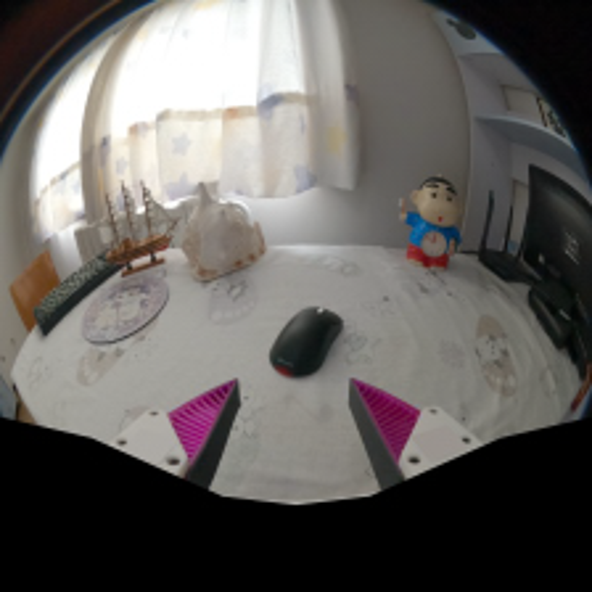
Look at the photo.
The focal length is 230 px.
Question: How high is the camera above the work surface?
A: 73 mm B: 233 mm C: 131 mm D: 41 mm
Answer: B

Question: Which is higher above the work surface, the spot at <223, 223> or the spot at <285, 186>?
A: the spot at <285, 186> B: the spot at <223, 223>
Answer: A

